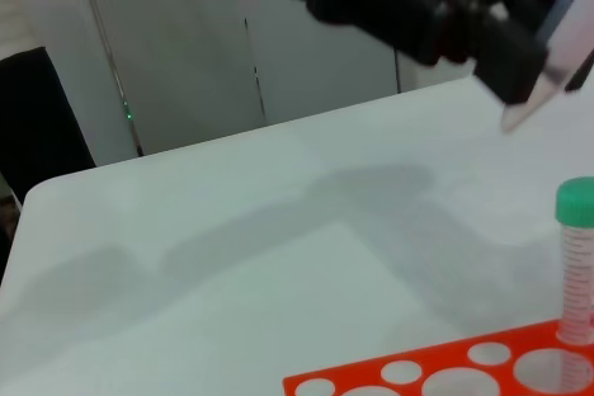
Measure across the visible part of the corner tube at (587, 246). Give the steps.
Real size ~ 6.7 cm
Endpoints: (587, 177), (587, 344)
Size in the image = 344 - 177 = 167 px
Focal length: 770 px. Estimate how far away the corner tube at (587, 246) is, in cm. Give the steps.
Depth = focal length * real size / size in the image = 770 * 6.7 / 167 = 30.9 cm
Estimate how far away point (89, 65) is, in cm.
175.8
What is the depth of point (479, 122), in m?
0.664
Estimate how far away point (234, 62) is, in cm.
184.1
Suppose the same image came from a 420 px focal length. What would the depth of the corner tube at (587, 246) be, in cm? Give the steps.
Depth = focal length * real size / size in the image = 420 * 6.7 / 167 = 16.9 cm
